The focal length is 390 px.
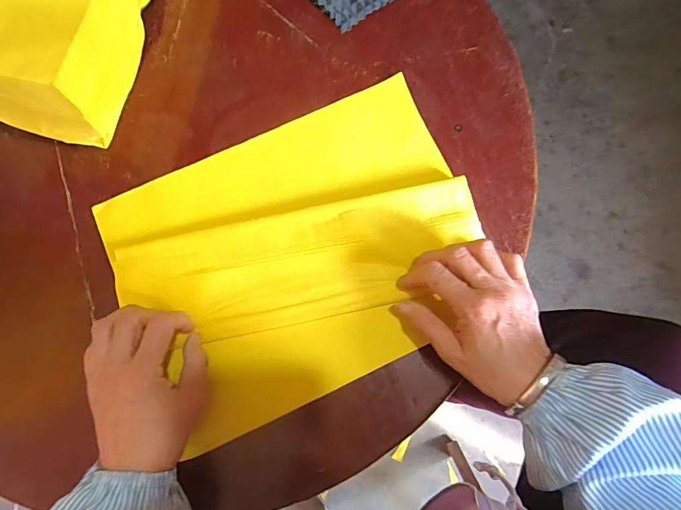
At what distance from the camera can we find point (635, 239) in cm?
96.2

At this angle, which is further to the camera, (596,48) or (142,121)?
(596,48)

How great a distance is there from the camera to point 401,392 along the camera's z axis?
1.227 ft

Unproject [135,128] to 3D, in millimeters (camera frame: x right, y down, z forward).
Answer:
(-224, -138, 419)

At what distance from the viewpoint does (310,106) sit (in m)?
0.431

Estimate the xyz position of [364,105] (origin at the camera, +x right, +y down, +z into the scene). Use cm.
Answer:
(2.5, -16.2, 42.7)

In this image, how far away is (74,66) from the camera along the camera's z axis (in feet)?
1.056

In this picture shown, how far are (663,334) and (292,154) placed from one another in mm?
414

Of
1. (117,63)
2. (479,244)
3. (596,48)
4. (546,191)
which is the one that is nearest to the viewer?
(479,244)

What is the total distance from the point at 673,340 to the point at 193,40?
1.951ft

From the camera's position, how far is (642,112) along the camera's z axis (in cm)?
104.0

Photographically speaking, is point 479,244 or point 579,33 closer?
point 479,244

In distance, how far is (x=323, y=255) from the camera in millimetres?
380

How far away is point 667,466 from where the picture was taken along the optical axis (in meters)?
0.278

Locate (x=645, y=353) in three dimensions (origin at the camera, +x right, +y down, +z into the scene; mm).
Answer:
(308, 100, 414)

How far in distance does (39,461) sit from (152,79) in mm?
650

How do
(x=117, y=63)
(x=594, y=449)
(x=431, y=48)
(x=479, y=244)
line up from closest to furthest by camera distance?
(x=594, y=449), (x=479, y=244), (x=117, y=63), (x=431, y=48)

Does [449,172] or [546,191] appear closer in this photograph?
[449,172]

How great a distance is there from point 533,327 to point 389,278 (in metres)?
0.129

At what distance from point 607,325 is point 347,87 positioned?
1.240 feet

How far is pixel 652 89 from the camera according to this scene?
1.040 meters

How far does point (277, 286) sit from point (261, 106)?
0.203m

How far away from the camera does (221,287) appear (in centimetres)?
37.4
